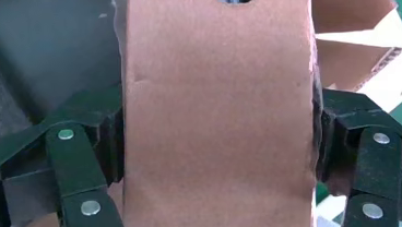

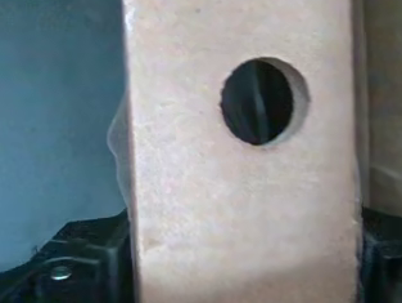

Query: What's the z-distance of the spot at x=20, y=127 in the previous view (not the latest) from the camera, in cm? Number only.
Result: 46.0
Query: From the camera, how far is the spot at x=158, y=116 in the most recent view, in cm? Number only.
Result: 12.2
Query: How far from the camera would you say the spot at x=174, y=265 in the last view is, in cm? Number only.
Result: 12.1
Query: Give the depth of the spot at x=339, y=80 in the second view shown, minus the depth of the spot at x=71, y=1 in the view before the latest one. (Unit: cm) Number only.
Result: -40.1
